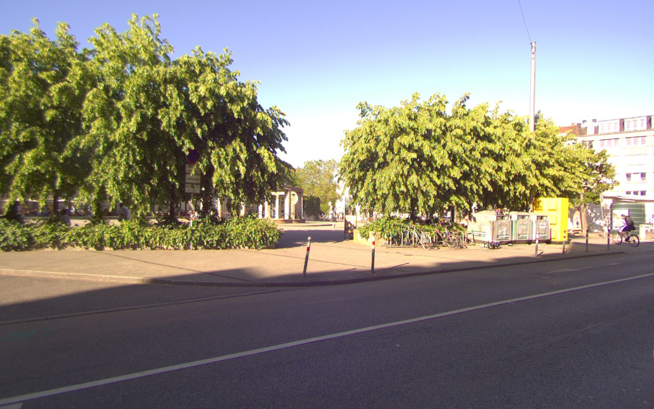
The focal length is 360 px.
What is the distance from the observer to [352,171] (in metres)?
16.9

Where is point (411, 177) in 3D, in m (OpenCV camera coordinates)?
(3.53, -1.09, 14.95)

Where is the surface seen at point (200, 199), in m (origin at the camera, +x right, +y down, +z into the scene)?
(-5.29, -0.18, 14.93)

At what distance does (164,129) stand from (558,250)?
16154 mm

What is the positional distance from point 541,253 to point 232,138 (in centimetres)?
1250

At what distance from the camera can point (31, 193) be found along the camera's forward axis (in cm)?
1195

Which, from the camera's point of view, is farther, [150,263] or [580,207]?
[580,207]

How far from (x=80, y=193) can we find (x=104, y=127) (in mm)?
2249

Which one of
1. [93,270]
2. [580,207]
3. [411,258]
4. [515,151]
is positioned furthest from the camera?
[580,207]

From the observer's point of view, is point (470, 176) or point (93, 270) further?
point (470, 176)

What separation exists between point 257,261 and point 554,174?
18.6m

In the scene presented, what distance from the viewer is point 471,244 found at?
16546 millimetres

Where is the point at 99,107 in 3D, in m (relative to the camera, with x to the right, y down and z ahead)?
(-7.39, -3.01, 11.61)

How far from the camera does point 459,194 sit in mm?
18057

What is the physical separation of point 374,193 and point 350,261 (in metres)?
5.90

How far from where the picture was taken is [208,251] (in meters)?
12.3

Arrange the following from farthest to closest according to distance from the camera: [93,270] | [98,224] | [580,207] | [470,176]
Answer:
[580,207]
[470,176]
[98,224]
[93,270]

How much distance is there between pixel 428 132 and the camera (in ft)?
54.9

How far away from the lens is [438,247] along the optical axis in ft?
49.2

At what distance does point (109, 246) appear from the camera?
1281cm

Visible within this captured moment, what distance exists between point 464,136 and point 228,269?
41.6 feet

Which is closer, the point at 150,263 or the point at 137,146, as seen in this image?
the point at 150,263

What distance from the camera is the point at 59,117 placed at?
11666 millimetres
